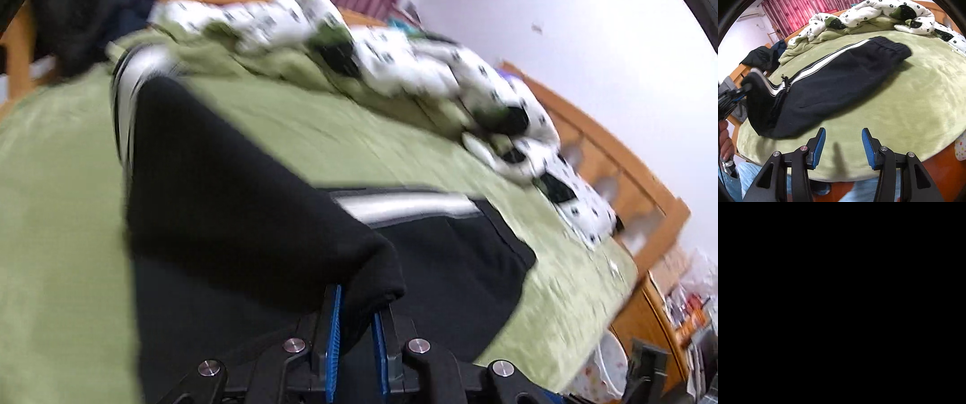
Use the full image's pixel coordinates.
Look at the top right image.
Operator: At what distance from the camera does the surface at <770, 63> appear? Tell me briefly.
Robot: 739 mm.
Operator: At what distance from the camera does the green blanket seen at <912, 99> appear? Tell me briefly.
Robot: 138 mm.
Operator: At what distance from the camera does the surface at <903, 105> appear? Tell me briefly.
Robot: 139 mm.
